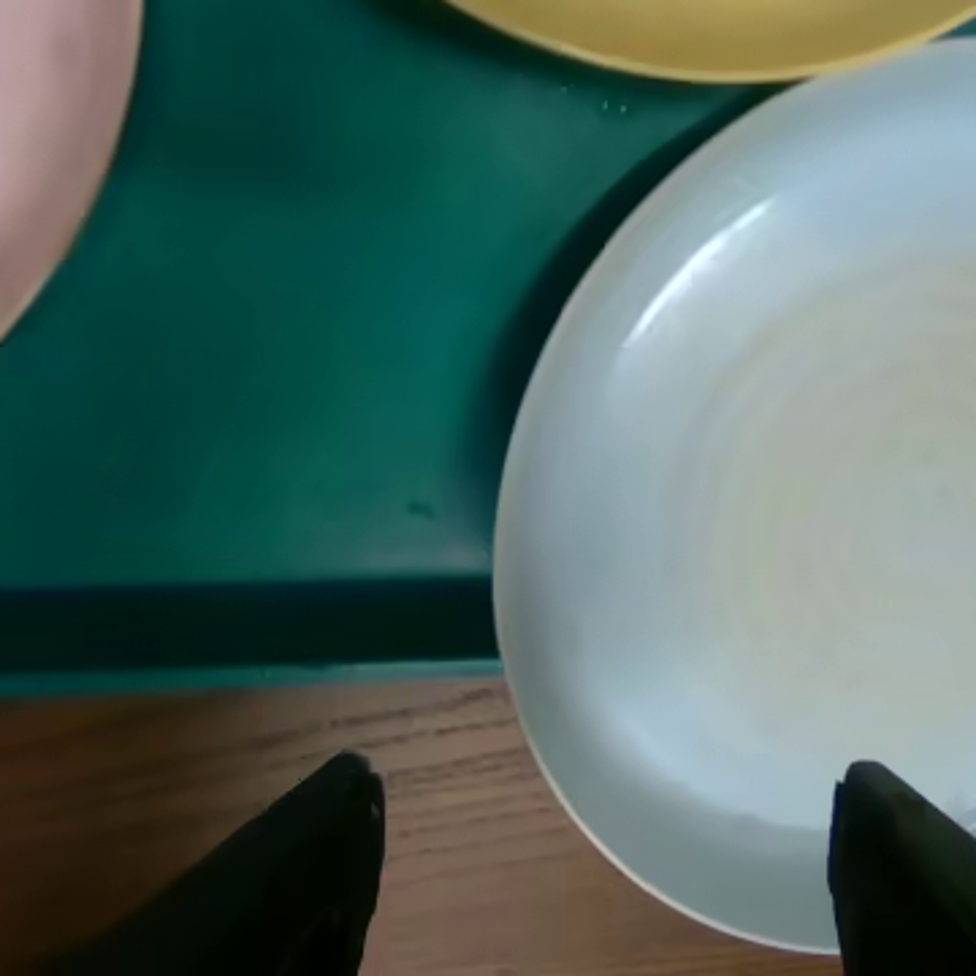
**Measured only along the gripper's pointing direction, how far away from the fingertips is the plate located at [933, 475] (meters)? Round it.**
0.10 m

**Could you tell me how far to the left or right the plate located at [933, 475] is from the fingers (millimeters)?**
Right 70 mm

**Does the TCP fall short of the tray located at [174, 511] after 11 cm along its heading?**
No

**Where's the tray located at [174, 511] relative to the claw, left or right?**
Left

